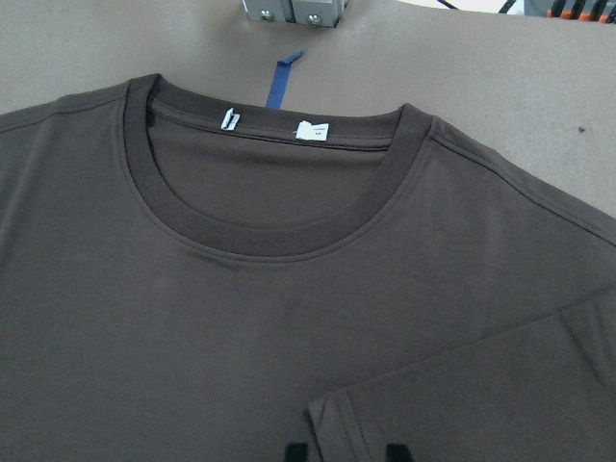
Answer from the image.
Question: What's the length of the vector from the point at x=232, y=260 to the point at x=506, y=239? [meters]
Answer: 0.154 m

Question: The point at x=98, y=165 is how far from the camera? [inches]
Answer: 11.4 in

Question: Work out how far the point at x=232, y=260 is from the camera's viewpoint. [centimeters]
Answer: 25.8 cm

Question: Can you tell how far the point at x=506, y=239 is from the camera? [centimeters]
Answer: 24.3 cm

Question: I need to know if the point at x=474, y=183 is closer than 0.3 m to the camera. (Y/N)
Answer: Y

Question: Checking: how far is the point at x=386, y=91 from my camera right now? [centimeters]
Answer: 28.1 cm

